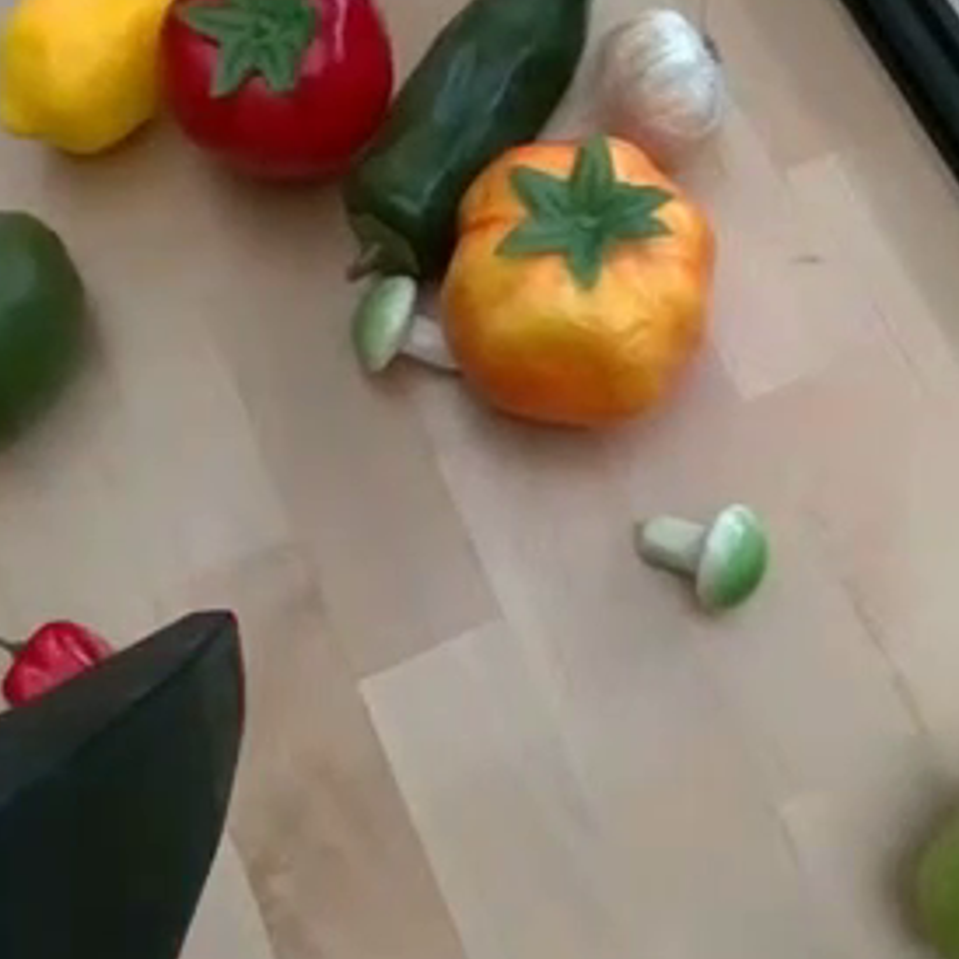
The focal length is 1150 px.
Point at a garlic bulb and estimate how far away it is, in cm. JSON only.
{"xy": [663, 89], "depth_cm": 34.6}
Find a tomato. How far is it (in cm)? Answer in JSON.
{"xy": [274, 43], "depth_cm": 33.0}
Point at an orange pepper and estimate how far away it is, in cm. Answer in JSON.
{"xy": [575, 295], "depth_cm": 29.9}
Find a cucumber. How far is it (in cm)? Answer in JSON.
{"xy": [484, 89], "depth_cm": 35.3}
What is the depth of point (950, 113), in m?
0.371
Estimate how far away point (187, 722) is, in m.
0.089
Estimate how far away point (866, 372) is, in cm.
35.8
